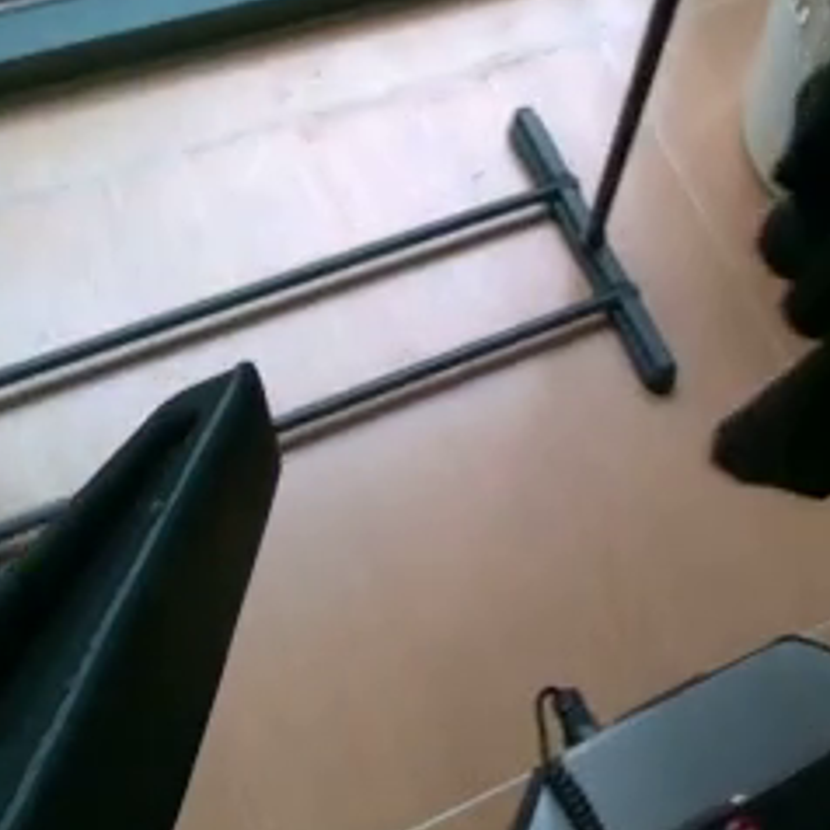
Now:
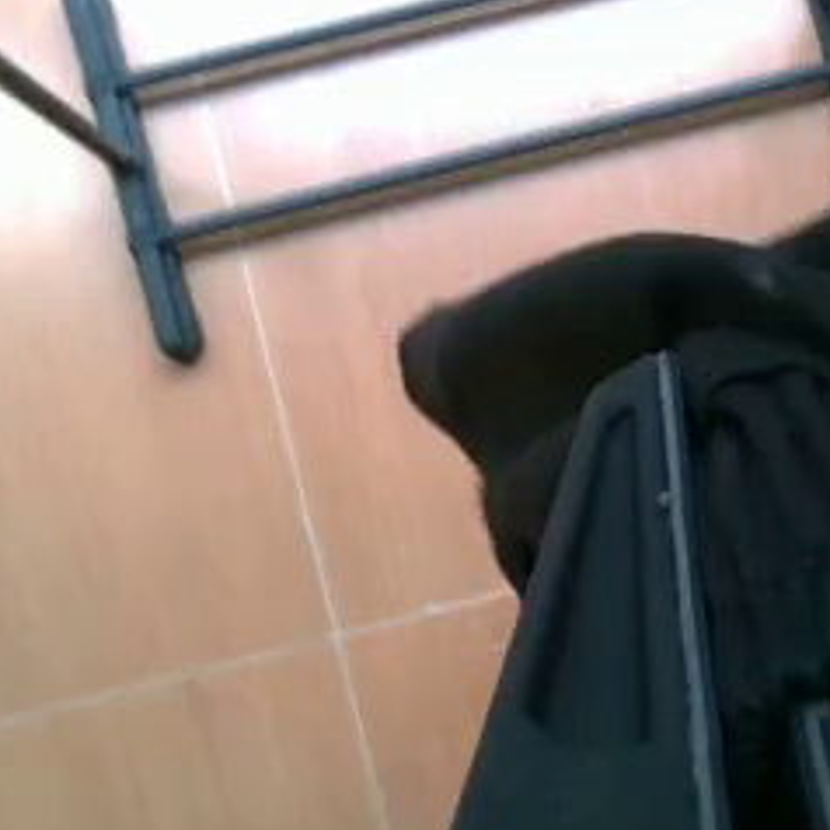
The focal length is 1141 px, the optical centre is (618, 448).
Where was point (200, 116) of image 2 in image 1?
[11, 423]
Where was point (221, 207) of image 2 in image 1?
[35, 504]
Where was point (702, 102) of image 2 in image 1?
[496, 343]
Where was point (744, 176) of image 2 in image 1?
[547, 399]
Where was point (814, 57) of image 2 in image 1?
[586, 294]
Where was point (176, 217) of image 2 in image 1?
out of view
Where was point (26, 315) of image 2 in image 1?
out of view
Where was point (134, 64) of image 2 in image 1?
out of view
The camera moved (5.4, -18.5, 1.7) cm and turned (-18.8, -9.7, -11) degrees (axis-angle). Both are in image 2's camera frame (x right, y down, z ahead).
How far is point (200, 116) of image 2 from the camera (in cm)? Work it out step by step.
In image 1: (11, 423)
Lens distortion: small
With the camera's turn undone = (11, 423) rotated by (18.8, 9.7, 11) degrees = (256, -52)
Disparity in y = -52 - 116 = -168 px
Pixels from centre = -52 - 448 = -500 px
Depth = (focal length × move down - pixels from centre × move ahead) / disparity = (1141 × (-18.5) - (-500) × 1.7) / (-168) = (-21108.5 - (-850)) / (-168) = -20258.5 / (-168) = 120.6 cm
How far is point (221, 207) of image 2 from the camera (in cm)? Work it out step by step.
In image 1: (35, 504)
Lens distortion: small
With the camera's turn undone = (35, 504) rotated by (18.8, 9.7, 11) degrees = (274, 37)
Disparity in y = 37 - 207 = -170 px
Pixels from centre = 37 - 448 = -411 px
Depth = (focal length × move down - pixels from centre × move ahead) / disparity = (1141 × (-18.5) - (-411) × 1.7) / (-170) = (-21108.5 - (-698.7)) / (-170) = -20409.8 / (-170) = 120.1 cm
